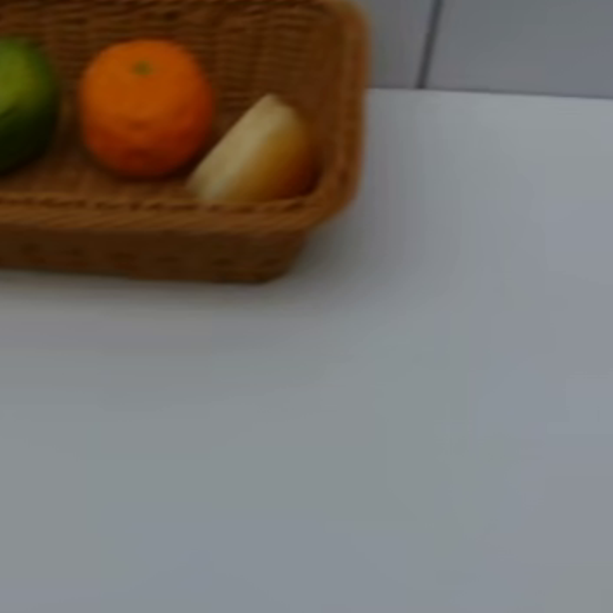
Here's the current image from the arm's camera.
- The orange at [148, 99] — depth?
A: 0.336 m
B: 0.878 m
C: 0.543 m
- C
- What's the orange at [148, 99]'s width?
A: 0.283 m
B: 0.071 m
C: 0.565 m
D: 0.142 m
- B
